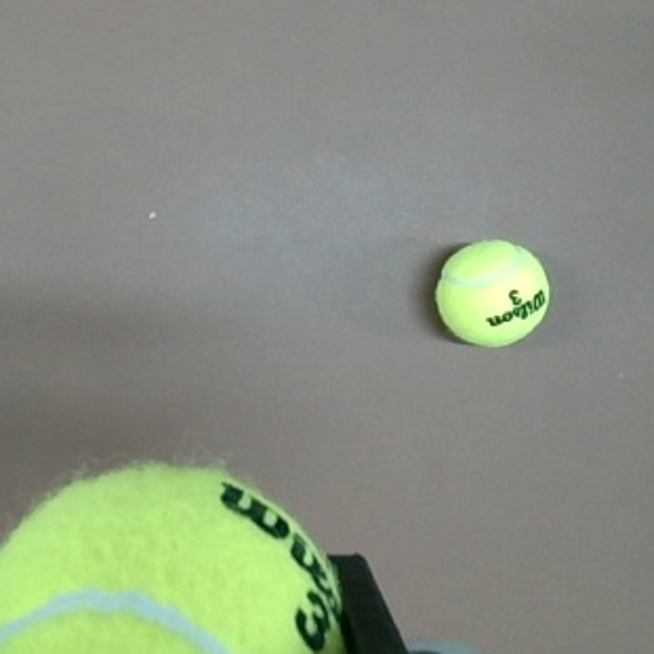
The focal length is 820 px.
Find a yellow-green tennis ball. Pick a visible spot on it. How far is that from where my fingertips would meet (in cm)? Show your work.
Where the fingertips would meet: pixel (166, 587), depth ~ 16.4 cm
Yellow-green tennis ball: pixel (493, 293), depth ~ 49.8 cm
Ahead = object depth - fingertip depth = 49.8 - 16.4 = 33.4 cm
Right of the fingertips ~ 17.8 cm
Down from the fingertips ~ -5.9 cm
Distance = sqrt(ahead**2 + right**2 + down**2) = sqrt(33.4**2 + 17.8**2 + (-5.9)**2) = 38.3 cm
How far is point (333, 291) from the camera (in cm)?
55.1
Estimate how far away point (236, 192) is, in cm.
54.9
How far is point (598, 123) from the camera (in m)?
0.55
